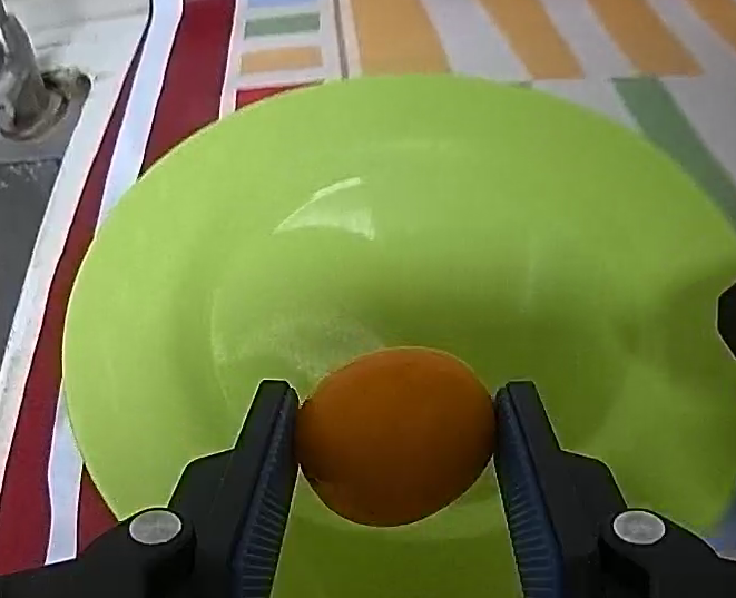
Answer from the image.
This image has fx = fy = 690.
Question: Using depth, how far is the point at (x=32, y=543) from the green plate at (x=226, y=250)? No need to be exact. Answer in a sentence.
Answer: From the point at (x=32, y=543) to the green plate at (x=226, y=250) it is 117 millimeters.

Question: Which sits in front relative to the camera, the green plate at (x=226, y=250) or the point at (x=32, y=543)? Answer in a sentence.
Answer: For the green plate at (x=226, y=250) versus the point at (x=32, y=543), closer to the camera is the point at (x=32, y=543).

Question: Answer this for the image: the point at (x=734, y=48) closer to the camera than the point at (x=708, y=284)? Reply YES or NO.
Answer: NO.

